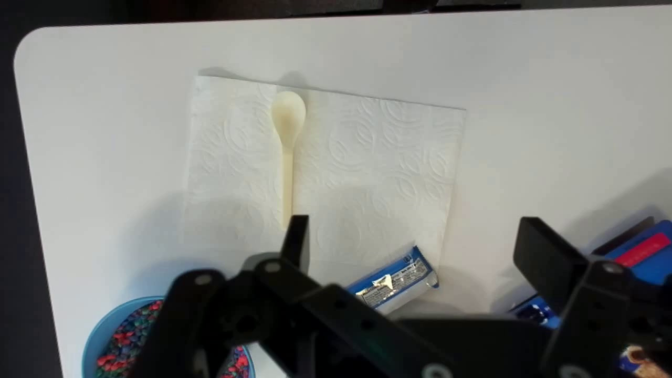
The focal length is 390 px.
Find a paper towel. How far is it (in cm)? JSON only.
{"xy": [376, 153], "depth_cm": 40.0}
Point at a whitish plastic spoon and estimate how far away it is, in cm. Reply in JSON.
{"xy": [287, 108], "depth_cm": 39.1}
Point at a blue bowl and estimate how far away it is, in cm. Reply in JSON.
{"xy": [103, 329], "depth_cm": 38.6}
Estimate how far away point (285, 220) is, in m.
0.418
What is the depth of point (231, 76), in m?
0.395
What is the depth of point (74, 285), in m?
0.445
